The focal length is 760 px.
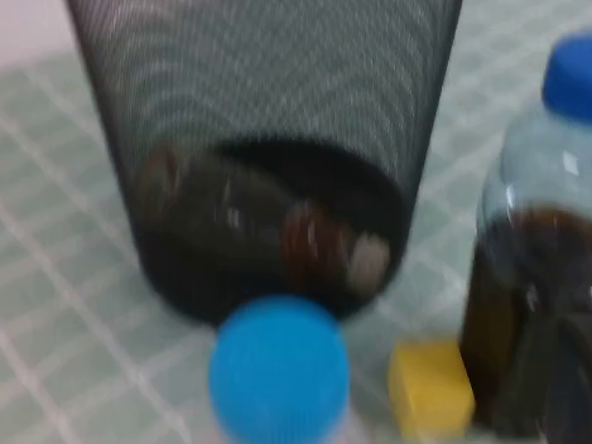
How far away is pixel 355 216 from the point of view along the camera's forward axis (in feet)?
1.48

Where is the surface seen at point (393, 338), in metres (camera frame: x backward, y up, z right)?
(-0.443, -0.068, 0.057)

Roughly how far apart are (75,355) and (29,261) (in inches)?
3.48

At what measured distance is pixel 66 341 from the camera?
1.495ft

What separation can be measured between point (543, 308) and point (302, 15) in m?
0.17

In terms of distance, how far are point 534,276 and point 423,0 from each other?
13.9 cm

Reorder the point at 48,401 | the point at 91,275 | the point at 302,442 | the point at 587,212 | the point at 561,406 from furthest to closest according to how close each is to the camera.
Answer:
1. the point at 91,275
2. the point at 48,401
3. the point at 587,212
4. the point at 302,442
5. the point at 561,406

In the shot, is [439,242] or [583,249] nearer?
[583,249]

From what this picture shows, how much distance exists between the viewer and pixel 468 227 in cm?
50.5

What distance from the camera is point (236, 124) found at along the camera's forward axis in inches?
15.31

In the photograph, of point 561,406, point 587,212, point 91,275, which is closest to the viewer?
point 561,406

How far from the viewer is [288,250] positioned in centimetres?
45.4

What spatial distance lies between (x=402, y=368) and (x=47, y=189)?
303 millimetres

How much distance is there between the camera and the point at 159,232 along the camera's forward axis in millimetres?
439

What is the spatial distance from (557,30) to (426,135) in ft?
0.99

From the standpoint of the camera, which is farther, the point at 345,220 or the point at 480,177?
the point at 480,177

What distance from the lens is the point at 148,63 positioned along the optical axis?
1.199 ft

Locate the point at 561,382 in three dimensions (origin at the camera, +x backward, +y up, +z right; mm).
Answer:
(-92, -19, 32)

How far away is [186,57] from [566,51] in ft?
0.56

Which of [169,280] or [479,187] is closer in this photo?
[169,280]

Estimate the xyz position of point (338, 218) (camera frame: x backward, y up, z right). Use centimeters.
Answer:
(-44.9, 0.2, 2.5)

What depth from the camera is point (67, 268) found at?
0.50 meters

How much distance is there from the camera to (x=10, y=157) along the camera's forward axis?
0.59 meters
